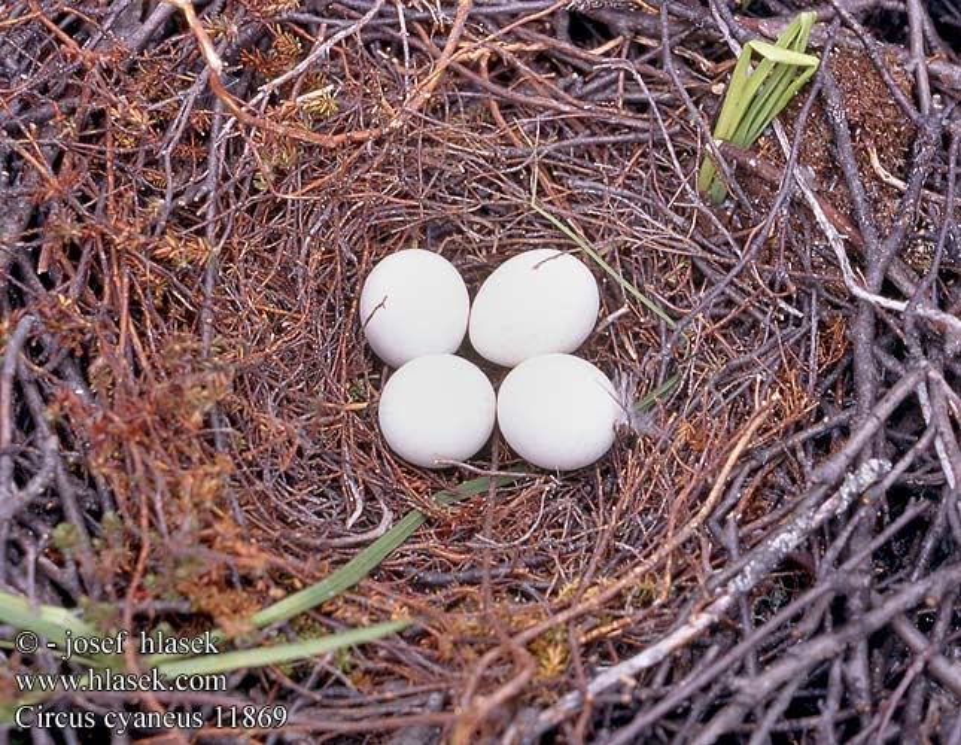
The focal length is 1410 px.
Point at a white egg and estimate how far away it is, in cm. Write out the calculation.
Location: (534, 307)
Endpoints: (471, 340), (593, 277)
Apparent size = √((593 − 471)² + (340 − 277)²) = 137 px
True size ≈ 4.6 cm
Depth = focal length × true size ÷ apparent size = 1410 × 4.6 ÷ 137 = 47.3 cm
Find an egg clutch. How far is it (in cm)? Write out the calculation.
Location: (499, 333)
Endpoints: (359, 309), (625, 416)
Apparent size = √((625 − 359)² + (416 − 309)²) = 287 px
True size ≈ 9.5 cm
Depth = focal length × true size ÷ apparent size = 1410 × 9.5 ÷ 287 = 46.7 cm
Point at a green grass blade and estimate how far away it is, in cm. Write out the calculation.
Location: (364, 560)
Endpoints: (257, 626), (507, 477)
Apparent size = √((507 − 257)² + (626 − 477)²) = 291 px
True size ≈ 8.4 cm
Depth = focal length × true size ÷ apparent size = 1410 × 8.4 ÷ 291 = 40.7 cm
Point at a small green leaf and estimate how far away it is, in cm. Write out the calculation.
Location: (279, 650)
Endpoints: (163, 674), (407, 623)
Apparent size = √((407 − 163)² + (674 − 623)²) = 249 px
True size ≈ 6.7 cm
Depth = focal length × true size ÷ apparent size = 1410 × 6.7 ÷ 249 = 37.9 cm
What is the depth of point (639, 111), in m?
0.510
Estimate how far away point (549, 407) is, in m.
0.454
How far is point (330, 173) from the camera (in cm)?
49.0
